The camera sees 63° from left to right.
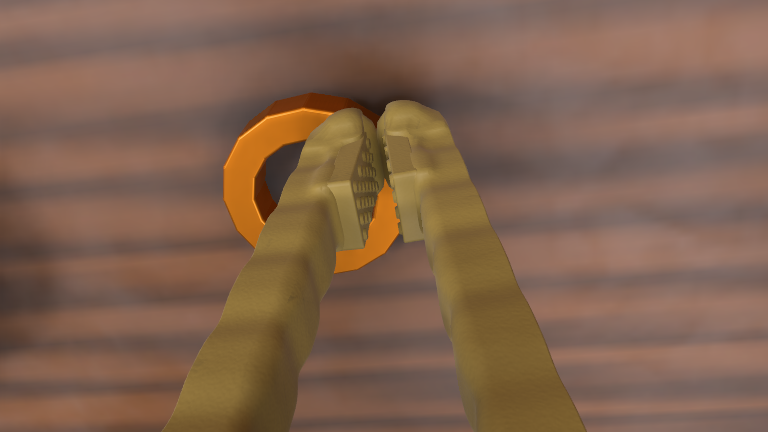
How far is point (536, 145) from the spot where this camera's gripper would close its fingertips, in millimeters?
49

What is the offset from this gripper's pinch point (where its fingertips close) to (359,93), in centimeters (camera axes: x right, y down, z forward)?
(-0.6, -1.8, 1.1)

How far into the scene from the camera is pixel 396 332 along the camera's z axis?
0.745ft

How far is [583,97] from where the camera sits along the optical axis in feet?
0.588

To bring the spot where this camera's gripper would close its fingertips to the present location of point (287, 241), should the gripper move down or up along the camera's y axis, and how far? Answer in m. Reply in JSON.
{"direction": "down", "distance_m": 0.023}

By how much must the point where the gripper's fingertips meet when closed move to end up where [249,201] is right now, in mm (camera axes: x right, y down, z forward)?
(-40, 14, 16)

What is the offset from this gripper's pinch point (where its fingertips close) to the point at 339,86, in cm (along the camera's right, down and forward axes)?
(-1.2, -2.0, 1.0)

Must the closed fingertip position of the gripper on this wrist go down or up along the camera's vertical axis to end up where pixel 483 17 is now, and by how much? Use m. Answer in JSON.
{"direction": "up", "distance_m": 0.036}

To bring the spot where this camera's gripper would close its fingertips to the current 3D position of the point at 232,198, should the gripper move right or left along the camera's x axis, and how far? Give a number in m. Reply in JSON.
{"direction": "left", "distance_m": 0.045}

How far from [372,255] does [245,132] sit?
0.054 metres

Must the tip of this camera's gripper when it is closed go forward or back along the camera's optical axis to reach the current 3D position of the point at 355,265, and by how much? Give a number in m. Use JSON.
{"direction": "forward", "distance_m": 0.024}

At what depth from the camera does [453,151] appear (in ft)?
0.474

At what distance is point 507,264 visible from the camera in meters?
0.101

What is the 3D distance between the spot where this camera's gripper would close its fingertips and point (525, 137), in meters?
0.046

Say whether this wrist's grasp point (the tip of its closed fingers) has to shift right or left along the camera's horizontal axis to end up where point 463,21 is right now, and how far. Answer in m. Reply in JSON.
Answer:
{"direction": "right", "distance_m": 0.023}

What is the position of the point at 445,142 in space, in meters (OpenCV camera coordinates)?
(0.015, -0.018, 0.152)

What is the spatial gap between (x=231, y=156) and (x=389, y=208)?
49 millimetres

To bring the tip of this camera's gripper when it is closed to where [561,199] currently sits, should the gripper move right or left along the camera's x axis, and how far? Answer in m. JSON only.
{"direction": "right", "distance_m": 0.057}

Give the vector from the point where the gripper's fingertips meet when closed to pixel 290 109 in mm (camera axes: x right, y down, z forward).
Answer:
(-25, -12, 1)

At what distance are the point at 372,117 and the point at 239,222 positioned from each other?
5.3 cm
